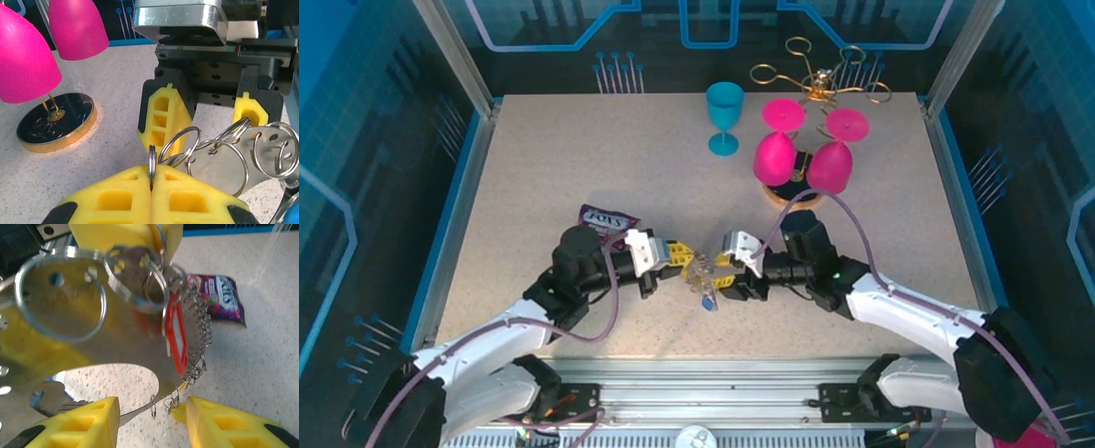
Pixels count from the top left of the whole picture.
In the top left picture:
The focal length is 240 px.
The round silver tag at 215,168 is on the left or the right of the end effector?
Answer: Right
if the hand moves 2.9 centimetres straight ahead, does it still fall short of the round silver tag at 215,168
(Y/N)
Answer: N
